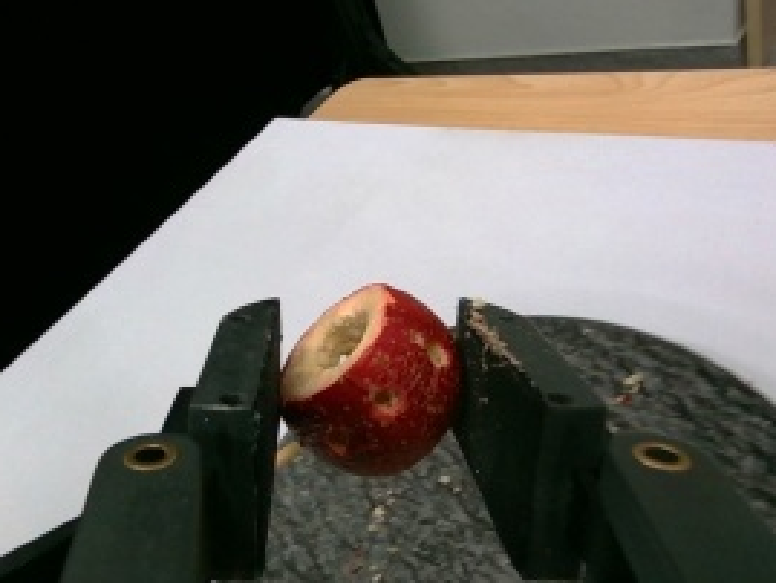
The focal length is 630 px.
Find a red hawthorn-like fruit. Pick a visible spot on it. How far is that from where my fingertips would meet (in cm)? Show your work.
Where the fingertips would meet: at (368, 330), depth ≈ 11.2 cm
Red hawthorn-like fruit: at (367, 367), depth ≈ 8.8 cm
Ahead = object depth − fingertip depth = 8.8 − 11.2 = -2.4 cm
Right of the fingertips ≈ -0.2 cm
Down from the fingertips ≈ 0.4 cm
Total distance = √(ahead² + right² + down²) = √((-2.4)² + (-0.2)² + 0.4²) = 2.4 cm
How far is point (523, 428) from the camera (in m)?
0.076
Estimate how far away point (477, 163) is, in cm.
39.7
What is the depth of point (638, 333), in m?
0.235
